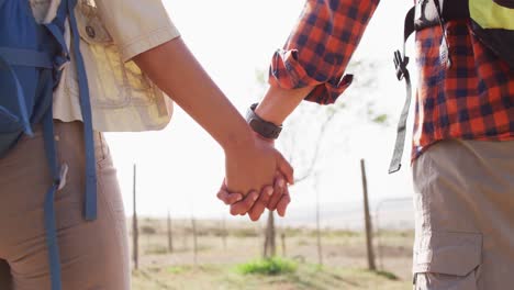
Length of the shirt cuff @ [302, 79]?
Around 0.14m.
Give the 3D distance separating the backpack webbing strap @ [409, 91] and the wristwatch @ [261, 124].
Around 0.33m.
